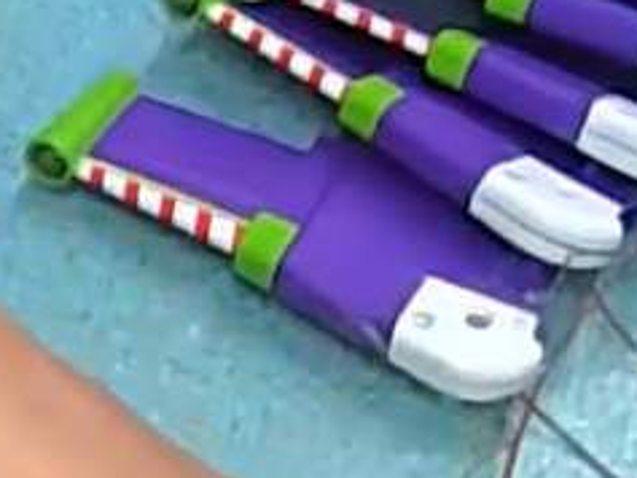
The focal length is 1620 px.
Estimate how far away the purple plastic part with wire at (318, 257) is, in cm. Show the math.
Edge pixels: (71, 102), (544, 359)
True size ≈ 11.8 cm
Apparent size = sqrt((544 - 71)^2 + (359 - 102)^2) = 538 px
Distance from the camera = focal length * true size / apparent size = 1620 * 11.8 / 538 = 35.5 cm
